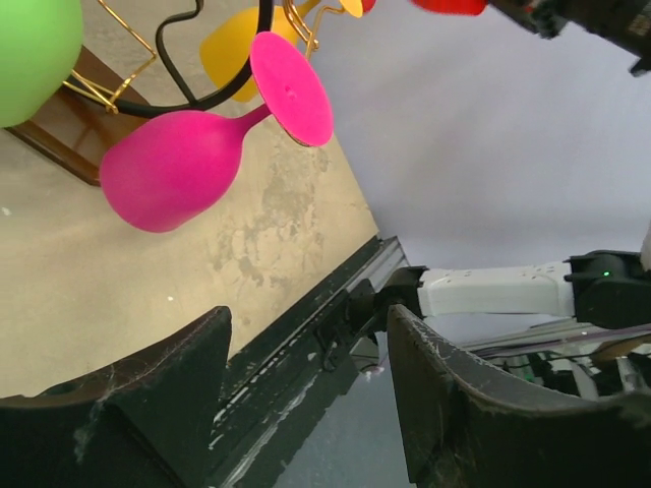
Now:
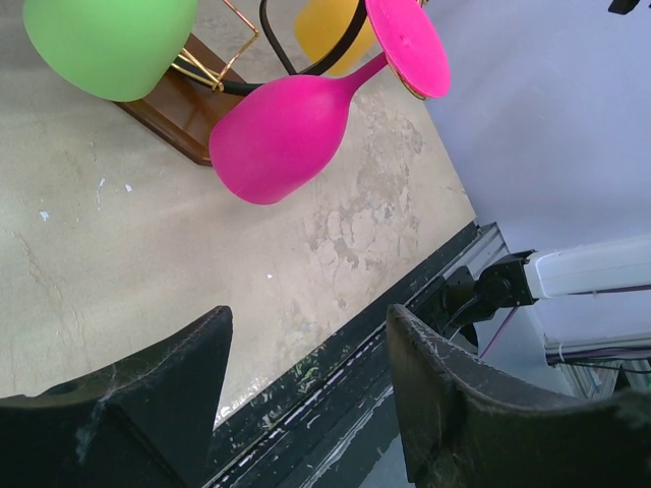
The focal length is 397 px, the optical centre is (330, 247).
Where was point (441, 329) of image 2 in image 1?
[344, 340]
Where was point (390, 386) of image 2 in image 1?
[295, 399]
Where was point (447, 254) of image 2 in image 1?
[351, 268]
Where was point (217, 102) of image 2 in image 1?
[113, 121]
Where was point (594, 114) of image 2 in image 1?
[475, 143]
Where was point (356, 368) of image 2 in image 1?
[261, 385]
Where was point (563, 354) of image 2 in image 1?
hidden
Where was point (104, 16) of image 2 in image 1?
out of view
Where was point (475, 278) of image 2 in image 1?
[376, 290]
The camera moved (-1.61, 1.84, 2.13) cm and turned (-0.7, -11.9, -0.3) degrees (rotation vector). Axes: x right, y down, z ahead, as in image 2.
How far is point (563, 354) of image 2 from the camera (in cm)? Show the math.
Match in image 1: hidden, so can't triangulate
Depth by eye: about 82.1 cm
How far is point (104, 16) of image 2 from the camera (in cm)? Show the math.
Match in image 1: out of view, so can't triangulate
Depth by eye: about 21.1 cm
